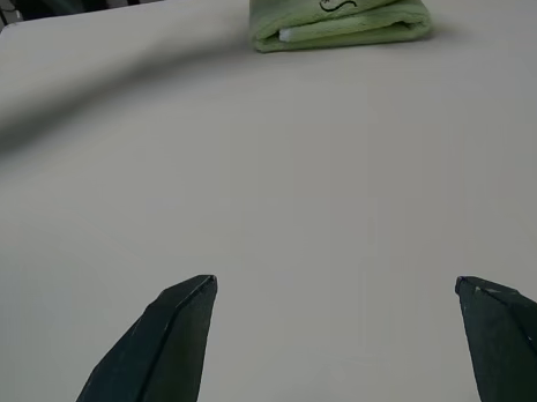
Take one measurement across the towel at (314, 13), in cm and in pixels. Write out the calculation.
Actual span ≈ 17.4 cm
Endpoints: (250, 13), (427, 13)
Apparent span = 427 - 250 = 177 px
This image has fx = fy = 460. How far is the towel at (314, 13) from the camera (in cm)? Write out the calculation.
Depth = focal length × actual span / apparent span = 460 × 17.4 / 177 = 45.2 cm
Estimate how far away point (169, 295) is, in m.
0.108
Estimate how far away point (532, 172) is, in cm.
27.7
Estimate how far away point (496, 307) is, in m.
0.104
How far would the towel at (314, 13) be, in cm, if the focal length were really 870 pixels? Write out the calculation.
Depth = focal length × actual span / apparent span = 870 × 17.4 / 177 = 85.5 cm
